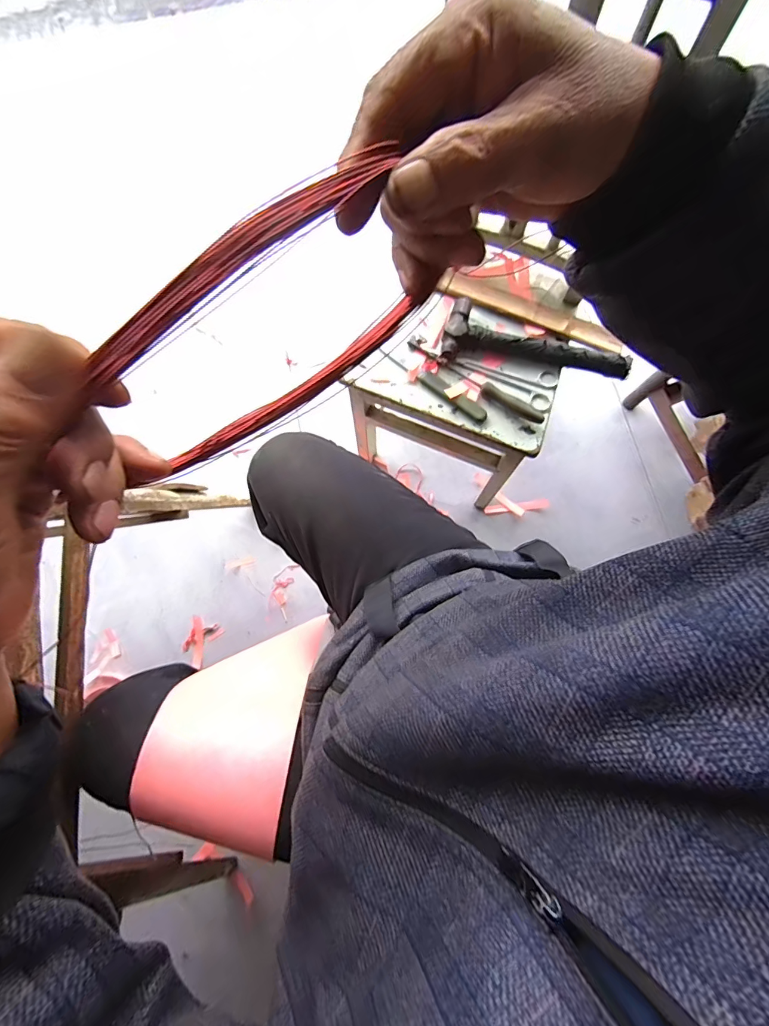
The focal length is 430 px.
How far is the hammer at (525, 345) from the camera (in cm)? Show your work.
Edges: (442, 338), (631, 362)
Real size across the line of sight: about 30.1 cm
Apparent size = sqrt((631 - 442)^2 + (362 - 338)^2) = 191 px
Distance = focal length * real size / apparent size = 430 * 30.1 / 191 = 67.8 cm
